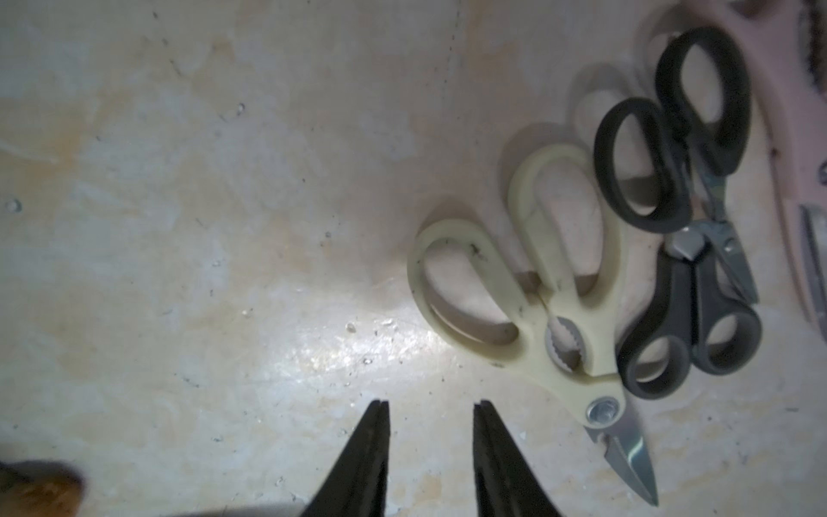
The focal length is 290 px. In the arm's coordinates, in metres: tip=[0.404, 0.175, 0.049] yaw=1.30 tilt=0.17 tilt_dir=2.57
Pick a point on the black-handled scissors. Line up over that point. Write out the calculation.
Black-handled scissors: pixel (690, 304)
Where the gripper would land: (414, 350)
Offset right in the image: about 0.120 m
Offset up in the image: about 0.021 m
Image right, in the arm's axes = (cos(yaw), sin(yaw)) = (cos(1.30), sin(1.30)) = (0.267, 0.964)
Image up, in the arm's axes = (-sin(yaw), cos(yaw)) = (-0.964, 0.267)
Move = offset right * image right + offset up * image up = 0.120 * (0.267, 0.964) + 0.021 * (-0.964, 0.267) = (0.012, 0.121) m
New position = tip + move = (0.404, 0.175) + (0.012, 0.121) = (0.416, 0.296) m
Length of the move = sqrt(0.012^2 + 0.121^2) = 0.122 m
Lined up to begin with (within 0.02 m)? 0.122 >= 0.02, so no
